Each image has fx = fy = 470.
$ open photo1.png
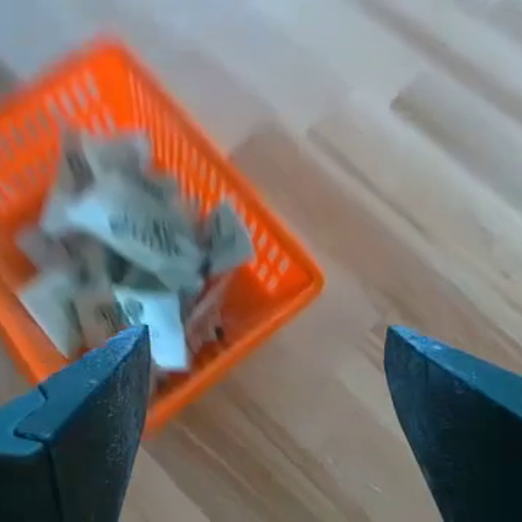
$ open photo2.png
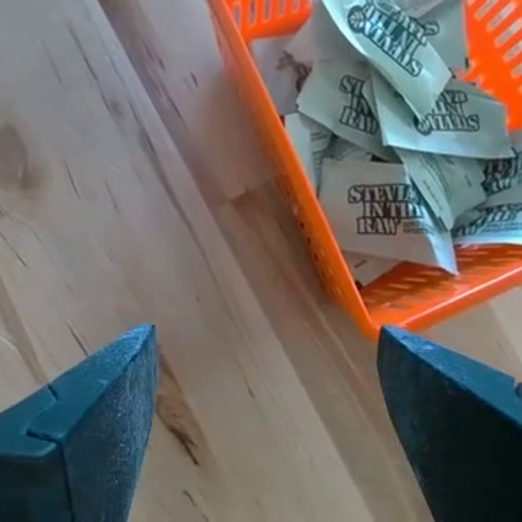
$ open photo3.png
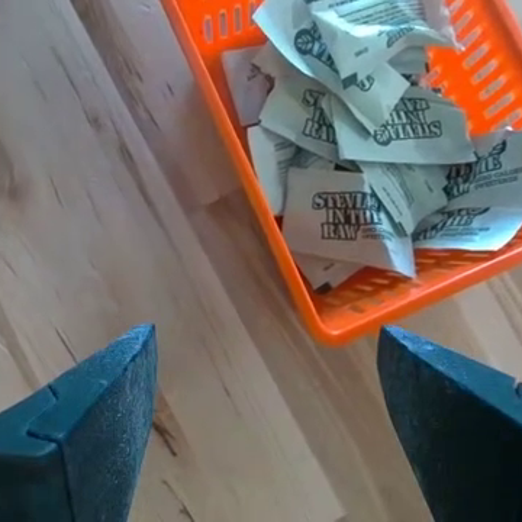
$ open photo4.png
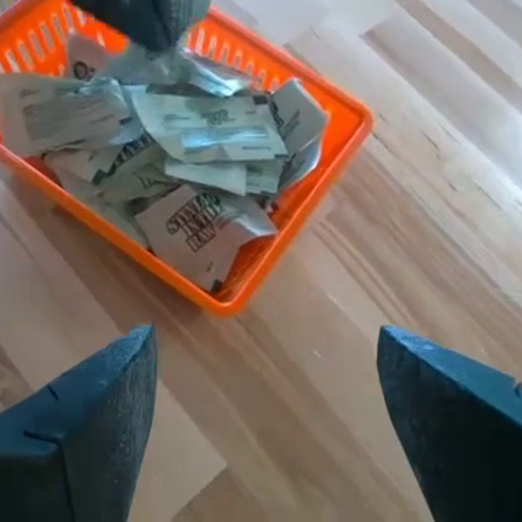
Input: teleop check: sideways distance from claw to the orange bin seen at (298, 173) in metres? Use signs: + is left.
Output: -0.019
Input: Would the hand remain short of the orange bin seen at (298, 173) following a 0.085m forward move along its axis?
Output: Yes
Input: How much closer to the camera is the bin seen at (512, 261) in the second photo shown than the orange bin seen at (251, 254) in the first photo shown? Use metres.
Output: 0.055
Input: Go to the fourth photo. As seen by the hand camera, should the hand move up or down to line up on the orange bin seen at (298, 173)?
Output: up
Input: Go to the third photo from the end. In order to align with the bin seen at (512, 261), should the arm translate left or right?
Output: right
